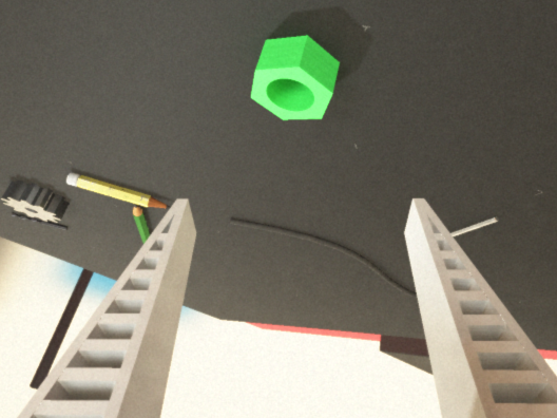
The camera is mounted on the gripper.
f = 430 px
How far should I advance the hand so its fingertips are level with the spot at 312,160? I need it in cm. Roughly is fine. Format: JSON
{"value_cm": 11}
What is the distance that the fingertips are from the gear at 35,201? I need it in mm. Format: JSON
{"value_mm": 375}
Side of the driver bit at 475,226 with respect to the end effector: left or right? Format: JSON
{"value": "right"}
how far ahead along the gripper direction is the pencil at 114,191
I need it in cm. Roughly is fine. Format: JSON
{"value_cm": 17}
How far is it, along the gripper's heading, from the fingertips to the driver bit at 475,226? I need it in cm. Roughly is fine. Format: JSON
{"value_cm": 10}
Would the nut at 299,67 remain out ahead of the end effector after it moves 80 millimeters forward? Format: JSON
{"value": false}
